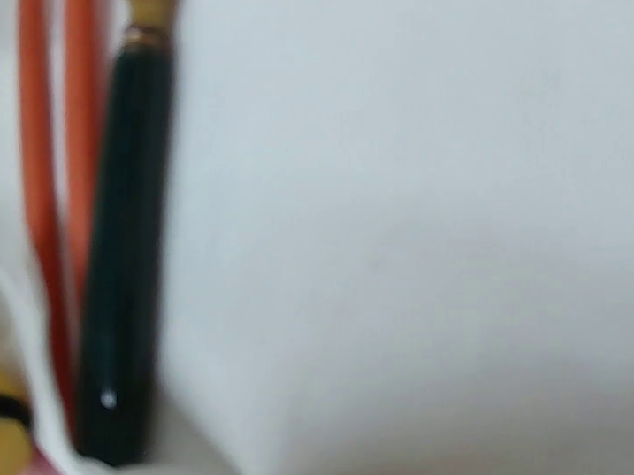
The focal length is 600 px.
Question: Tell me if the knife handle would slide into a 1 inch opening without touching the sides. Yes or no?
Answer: yes

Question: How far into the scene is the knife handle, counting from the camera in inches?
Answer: Maybe 3.8 inches.

